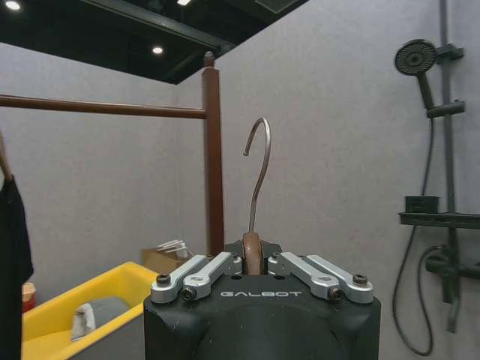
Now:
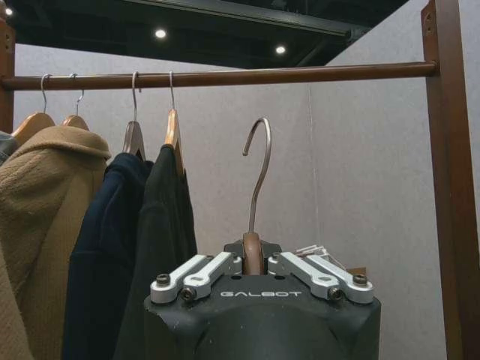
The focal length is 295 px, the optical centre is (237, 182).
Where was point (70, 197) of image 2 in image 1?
out of view
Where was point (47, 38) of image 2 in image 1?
out of view
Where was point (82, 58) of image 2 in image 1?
out of view
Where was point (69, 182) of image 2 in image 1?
out of view
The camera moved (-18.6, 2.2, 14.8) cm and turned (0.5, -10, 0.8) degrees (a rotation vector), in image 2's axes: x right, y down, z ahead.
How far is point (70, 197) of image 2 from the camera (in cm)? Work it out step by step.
In image 1: out of view, so can't triangulate
Depth ≈ 41.1 cm
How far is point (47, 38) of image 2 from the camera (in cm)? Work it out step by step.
In image 1: out of view, so can't triangulate
Depth ≈ 482.2 cm
